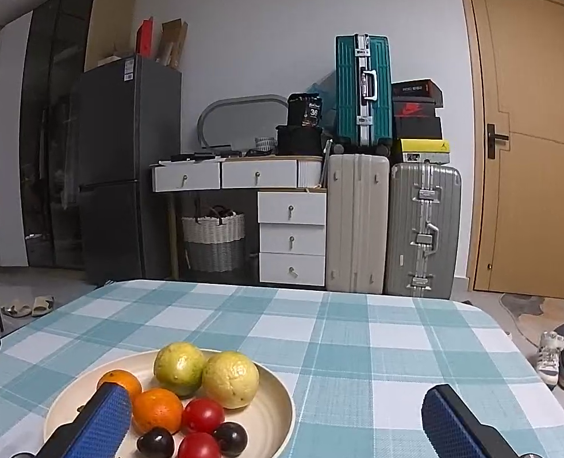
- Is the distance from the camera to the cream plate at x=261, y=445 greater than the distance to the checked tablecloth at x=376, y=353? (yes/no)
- no
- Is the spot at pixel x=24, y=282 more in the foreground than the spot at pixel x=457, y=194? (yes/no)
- no
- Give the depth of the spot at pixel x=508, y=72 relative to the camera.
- approx. 6.0 feet
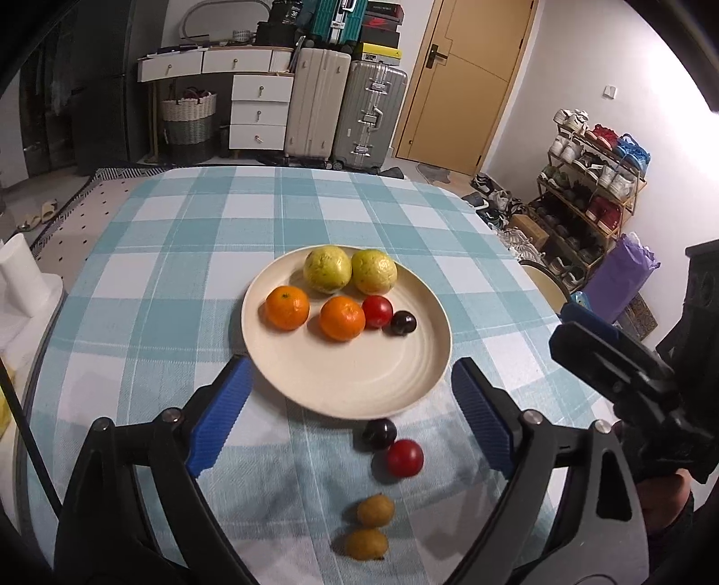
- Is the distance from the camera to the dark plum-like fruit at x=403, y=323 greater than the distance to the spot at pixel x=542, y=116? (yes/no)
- no
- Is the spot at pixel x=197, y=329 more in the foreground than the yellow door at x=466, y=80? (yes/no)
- yes
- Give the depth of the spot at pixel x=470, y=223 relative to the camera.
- approx. 1.7 feet
